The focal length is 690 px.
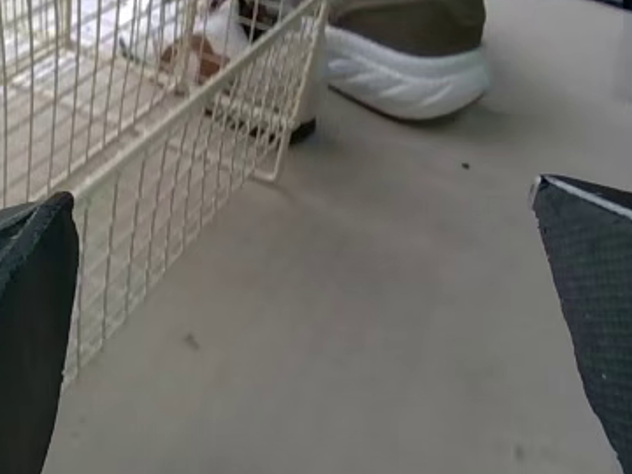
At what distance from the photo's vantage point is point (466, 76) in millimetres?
431

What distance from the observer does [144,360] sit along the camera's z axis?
9.68 inches

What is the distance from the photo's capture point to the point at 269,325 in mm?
273

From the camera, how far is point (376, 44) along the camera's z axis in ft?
1.384

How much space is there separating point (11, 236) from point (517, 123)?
410 mm

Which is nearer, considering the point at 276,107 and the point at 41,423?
the point at 41,423

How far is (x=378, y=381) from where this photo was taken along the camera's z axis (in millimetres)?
265

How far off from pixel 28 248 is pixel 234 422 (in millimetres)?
171

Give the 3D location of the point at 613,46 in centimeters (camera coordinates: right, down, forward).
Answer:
(24.4, -15.8, 58.6)

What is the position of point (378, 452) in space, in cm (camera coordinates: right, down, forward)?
(2.0, 7.1, 24.1)

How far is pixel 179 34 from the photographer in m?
0.370

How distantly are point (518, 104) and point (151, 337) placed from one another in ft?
1.030

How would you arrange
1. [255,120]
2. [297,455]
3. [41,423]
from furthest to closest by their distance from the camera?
1. [255,120]
2. [297,455]
3. [41,423]

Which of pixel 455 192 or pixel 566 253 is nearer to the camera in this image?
pixel 566 253

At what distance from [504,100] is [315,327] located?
0.852 ft

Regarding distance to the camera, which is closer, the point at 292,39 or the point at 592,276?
the point at 592,276

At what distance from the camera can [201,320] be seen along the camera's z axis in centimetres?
26.7

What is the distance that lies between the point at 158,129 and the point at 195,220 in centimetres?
10.3

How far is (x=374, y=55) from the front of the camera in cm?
42.2

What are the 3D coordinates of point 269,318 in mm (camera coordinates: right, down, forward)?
(-18, 31, 276)

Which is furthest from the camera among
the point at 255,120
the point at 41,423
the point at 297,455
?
the point at 255,120

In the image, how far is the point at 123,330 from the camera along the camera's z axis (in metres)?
0.253

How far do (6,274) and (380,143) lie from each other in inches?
13.33
